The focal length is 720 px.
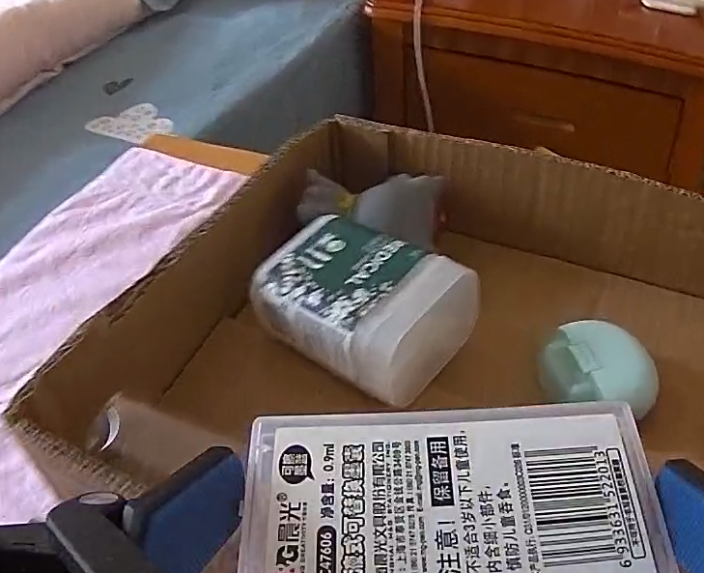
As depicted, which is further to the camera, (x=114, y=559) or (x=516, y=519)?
(x=516, y=519)

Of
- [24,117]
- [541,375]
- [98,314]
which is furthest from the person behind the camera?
[24,117]

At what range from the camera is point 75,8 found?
2.791 ft

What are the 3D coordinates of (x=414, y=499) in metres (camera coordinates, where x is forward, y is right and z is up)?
(0.137, 0.012, -0.042)

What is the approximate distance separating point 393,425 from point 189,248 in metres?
0.201

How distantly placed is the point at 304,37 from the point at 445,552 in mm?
835

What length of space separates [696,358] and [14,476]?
33.9 centimetres

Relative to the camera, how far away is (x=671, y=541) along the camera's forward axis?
0.398 ft

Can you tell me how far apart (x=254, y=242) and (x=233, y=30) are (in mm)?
626

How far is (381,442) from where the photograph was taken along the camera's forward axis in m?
0.145

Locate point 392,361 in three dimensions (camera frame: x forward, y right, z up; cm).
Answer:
(28.7, 1.6, -3.0)

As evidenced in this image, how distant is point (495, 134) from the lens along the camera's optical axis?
37.38 inches

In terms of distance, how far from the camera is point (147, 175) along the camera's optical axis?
0.501m

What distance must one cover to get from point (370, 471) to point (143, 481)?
133mm

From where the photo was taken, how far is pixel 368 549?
129mm

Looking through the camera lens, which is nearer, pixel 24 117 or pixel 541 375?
pixel 541 375

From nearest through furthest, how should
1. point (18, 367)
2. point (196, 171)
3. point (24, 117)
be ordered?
point (18, 367) → point (196, 171) → point (24, 117)

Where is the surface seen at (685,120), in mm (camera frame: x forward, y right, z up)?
(814, 411, 212)

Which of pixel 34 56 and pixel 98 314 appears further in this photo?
pixel 34 56

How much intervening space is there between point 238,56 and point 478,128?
0.338 meters

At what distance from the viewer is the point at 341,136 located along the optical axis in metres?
0.402

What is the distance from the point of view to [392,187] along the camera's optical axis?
369mm

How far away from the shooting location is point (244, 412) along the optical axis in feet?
1.043
